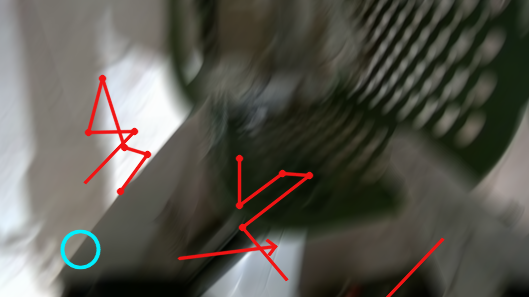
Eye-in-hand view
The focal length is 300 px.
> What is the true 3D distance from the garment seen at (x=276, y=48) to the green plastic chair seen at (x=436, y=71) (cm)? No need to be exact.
18 centimeters.
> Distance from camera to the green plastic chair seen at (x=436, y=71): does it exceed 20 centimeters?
Yes.
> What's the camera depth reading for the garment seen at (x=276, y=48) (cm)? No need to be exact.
36 centimeters.
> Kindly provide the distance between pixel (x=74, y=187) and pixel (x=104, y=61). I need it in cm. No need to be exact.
22 centimeters.
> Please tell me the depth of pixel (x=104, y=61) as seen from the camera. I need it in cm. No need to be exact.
47 centimeters.
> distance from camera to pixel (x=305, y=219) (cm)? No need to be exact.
27 centimeters.
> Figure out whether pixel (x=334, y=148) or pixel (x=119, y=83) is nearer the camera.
Pixel (x=334, y=148).
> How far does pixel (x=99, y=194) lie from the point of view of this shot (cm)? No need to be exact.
53 centimeters.
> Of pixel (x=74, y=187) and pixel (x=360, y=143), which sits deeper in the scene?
Pixel (x=74, y=187).
